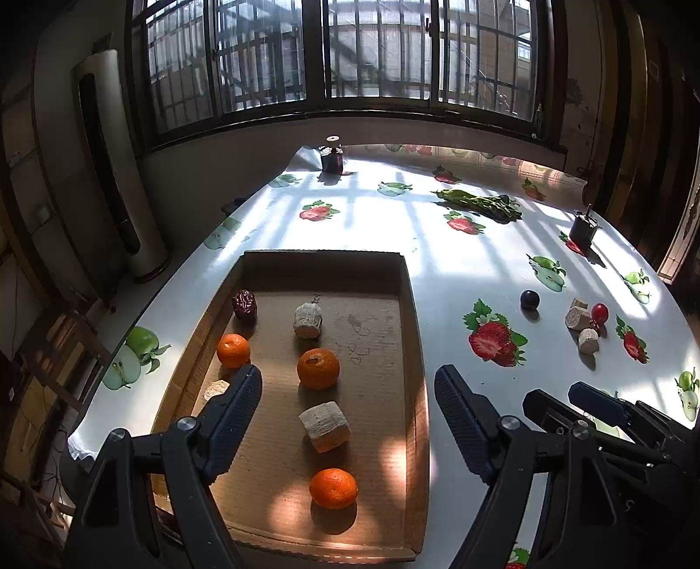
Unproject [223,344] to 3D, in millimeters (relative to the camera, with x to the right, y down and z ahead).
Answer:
(-115, 46, 227)

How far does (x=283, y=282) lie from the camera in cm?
32.7

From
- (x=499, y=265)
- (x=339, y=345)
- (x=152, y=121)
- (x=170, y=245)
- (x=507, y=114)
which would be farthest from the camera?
(x=170, y=245)

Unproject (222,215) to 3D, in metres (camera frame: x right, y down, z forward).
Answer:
(-0.824, -0.521, 1.567)

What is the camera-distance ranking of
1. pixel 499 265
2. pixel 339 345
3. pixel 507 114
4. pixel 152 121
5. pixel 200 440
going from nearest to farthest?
pixel 200 440 < pixel 339 345 < pixel 499 265 < pixel 507 114 < pixel 152 121

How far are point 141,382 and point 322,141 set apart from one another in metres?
1.318

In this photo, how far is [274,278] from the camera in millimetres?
334

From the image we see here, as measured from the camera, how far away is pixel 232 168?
134.3 cm

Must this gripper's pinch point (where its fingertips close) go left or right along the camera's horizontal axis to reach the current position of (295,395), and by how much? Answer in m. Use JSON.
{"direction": "left", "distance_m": 0.045}

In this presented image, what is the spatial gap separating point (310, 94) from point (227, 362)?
147.2 centimetres

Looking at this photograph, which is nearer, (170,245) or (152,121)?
(152,121)

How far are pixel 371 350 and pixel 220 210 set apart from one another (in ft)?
5.462

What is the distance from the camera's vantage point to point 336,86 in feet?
3.676

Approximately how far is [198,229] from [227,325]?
1750mm

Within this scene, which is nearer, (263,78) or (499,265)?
(499,265)

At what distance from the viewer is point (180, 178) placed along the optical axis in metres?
1.401

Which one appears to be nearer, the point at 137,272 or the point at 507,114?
the point at 507,114

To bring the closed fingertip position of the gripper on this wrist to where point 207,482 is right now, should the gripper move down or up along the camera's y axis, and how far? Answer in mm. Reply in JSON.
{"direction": "down", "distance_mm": 20}

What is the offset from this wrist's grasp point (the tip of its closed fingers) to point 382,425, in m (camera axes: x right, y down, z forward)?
(0.027, 0.070, 0.066)

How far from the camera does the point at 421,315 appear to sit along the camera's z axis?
0.286m

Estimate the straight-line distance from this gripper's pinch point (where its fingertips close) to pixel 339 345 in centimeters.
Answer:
12.7

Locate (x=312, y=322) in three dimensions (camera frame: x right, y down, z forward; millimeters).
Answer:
(-34, 26, 248)

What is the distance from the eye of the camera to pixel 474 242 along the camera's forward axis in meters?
0.392

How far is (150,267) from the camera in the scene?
1.552 metres

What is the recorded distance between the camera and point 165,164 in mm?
1331

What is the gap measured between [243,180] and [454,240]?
1.398m

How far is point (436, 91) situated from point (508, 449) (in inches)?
58.94
